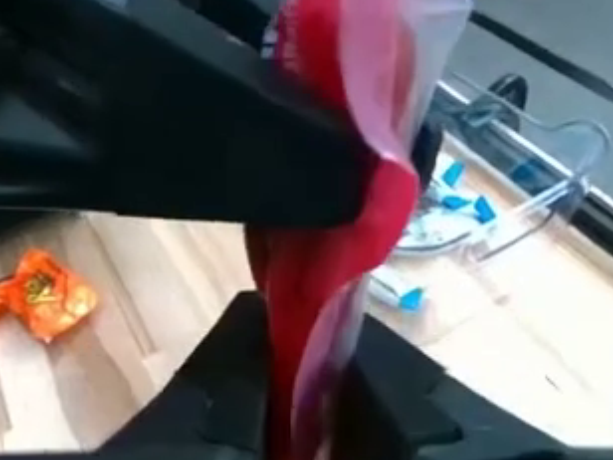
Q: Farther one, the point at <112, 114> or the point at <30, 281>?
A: The point at <30, 281>.
